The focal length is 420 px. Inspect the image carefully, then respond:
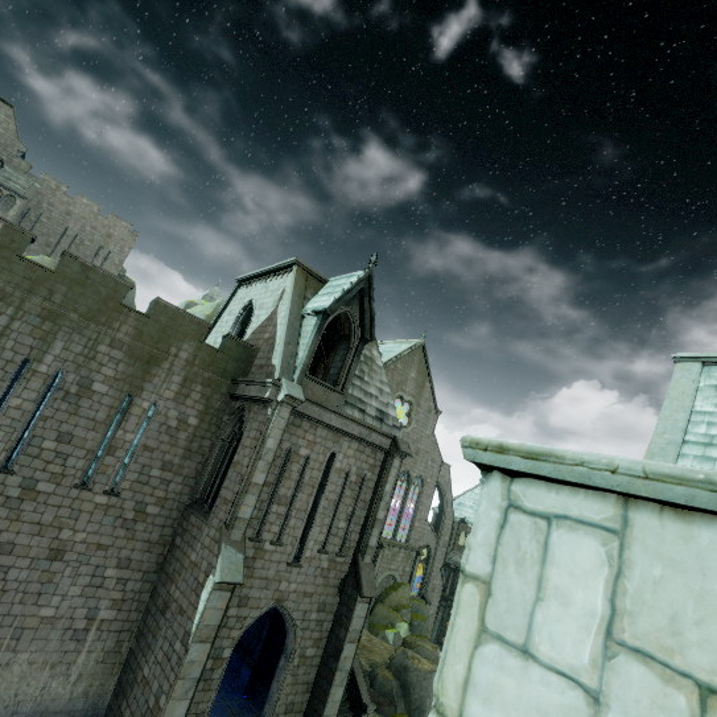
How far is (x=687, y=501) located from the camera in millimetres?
925

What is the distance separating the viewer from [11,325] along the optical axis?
47.4 feet

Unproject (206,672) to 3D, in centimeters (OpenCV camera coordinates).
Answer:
(-516, 1080, 1488)

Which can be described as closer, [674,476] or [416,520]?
[674,476]

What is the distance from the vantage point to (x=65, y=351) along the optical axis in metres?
15.3

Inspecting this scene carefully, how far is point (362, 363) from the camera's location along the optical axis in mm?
20792

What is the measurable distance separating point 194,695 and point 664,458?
15.9m

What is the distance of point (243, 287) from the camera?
79.3 feet

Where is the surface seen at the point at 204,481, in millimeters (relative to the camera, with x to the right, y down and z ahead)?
(-6263, 5040, 17754)

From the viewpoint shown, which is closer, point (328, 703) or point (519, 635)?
point (519, 635)

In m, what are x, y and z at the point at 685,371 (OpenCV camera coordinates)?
(11.12, 0.46, 13.64)

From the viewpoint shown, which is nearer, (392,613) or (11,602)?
(11,602)

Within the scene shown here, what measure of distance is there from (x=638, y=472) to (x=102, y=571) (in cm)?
1913

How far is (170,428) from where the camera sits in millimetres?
17484

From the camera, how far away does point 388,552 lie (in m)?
41.3

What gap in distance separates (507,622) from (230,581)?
15.2 m

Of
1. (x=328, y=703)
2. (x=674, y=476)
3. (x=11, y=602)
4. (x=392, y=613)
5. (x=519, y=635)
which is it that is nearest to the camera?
(x=674, y=476)

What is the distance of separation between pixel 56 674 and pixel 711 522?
789 inches

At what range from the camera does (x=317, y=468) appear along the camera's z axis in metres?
17.8

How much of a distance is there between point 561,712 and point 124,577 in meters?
19.1

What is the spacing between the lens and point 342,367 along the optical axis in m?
18.8

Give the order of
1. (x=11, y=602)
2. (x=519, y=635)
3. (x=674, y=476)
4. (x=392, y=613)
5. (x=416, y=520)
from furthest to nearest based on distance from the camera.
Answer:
1. (x=416, y=520)
2. (x=392, y=613)
3. (x=11, y=602)
4. (x=519, y=635)
5. (x=674, y=476)

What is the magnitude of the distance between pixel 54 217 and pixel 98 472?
4028cm
